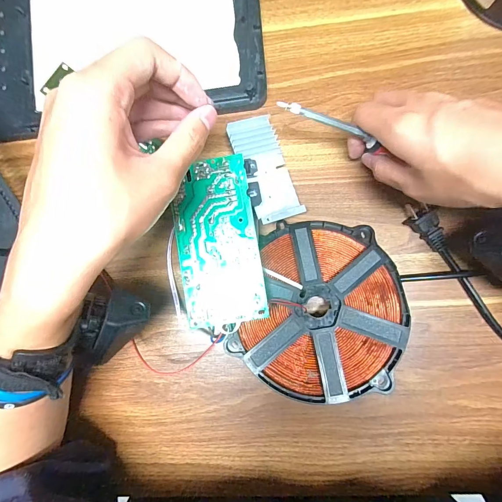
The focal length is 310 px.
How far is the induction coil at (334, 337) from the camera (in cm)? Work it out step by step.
Opposite edges: (227, 338), (408, 337)
Real size ≈ 16.8 cm
Size in the image = √((408 - 227)² + (338 - 337)²) = 181 px
Depth = focal length · real size / size in the image = 310 · 16.8 / 181 = 28.8 cm
